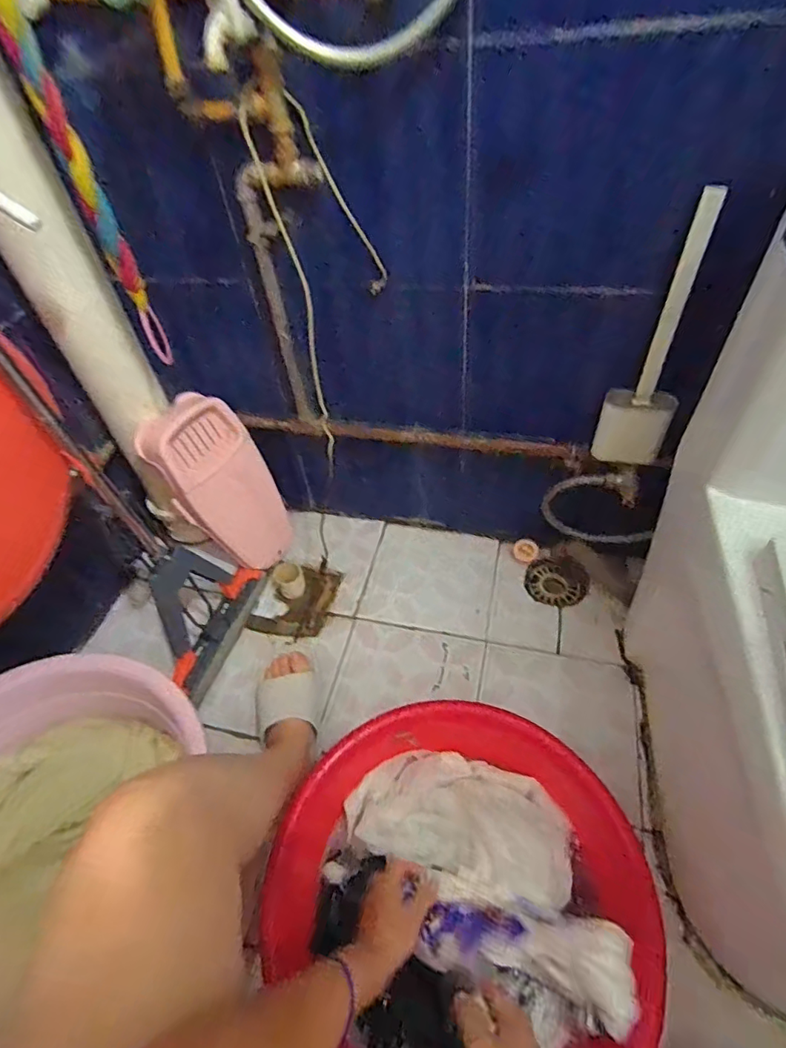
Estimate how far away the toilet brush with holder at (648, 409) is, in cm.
67.5
